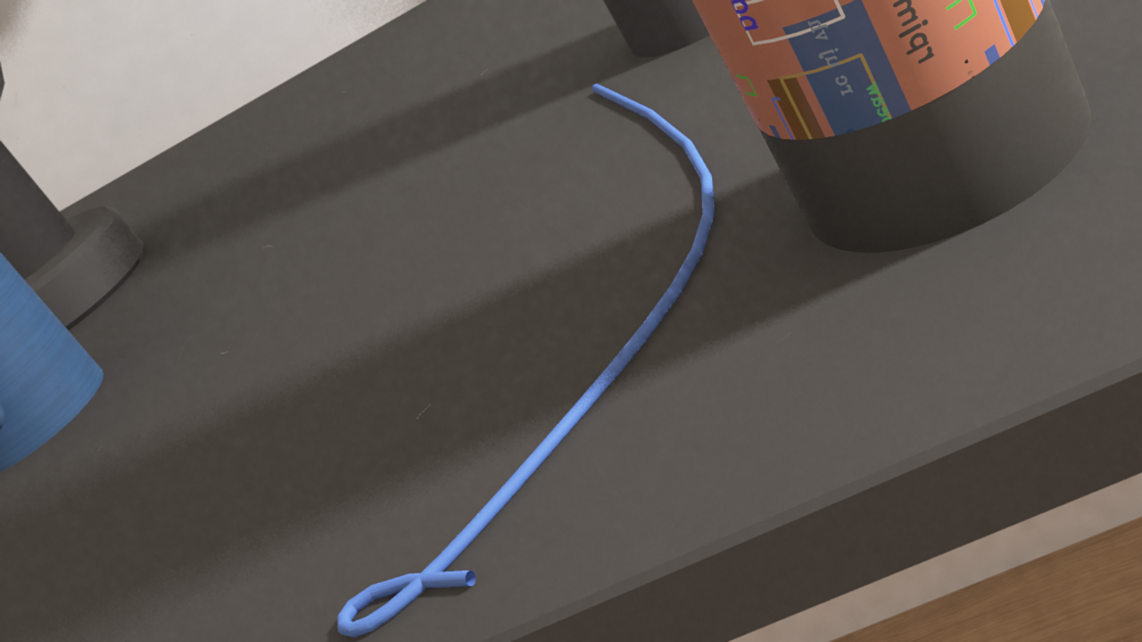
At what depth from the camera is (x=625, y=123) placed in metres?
0.559

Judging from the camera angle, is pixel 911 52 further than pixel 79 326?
No

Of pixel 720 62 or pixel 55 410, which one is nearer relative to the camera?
pixel 720 62

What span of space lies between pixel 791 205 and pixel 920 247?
0.067 meters

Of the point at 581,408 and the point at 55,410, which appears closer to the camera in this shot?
the point at 581,408

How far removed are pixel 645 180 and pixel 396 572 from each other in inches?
7.90

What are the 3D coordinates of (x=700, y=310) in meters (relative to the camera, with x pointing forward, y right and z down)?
(0.392, 0.040, -0.003)

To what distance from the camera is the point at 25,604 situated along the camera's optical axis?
476 mm

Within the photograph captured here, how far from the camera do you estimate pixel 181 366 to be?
60.5cm

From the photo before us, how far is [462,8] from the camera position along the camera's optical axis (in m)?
0.928

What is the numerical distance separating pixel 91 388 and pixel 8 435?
0.151 ft

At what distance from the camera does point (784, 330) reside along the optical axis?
1.176ft

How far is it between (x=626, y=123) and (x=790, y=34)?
0.753 feet

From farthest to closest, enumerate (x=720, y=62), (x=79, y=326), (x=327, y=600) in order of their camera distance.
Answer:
(x=79, y=326), (x=720, y=62), (x=327, y=600)

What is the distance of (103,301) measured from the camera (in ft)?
2.549

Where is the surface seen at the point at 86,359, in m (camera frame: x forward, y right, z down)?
(0.649, -0.246, 0.020)

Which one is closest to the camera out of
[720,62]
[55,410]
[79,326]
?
[720,62]

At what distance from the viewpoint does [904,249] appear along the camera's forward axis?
1.182 ft

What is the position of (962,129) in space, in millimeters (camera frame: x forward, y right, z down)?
(337, 103, -51)

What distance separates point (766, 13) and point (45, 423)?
43.7cm

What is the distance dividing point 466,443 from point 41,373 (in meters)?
0.310

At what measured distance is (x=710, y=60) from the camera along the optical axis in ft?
1.864

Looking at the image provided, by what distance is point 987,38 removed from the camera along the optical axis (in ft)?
1.082
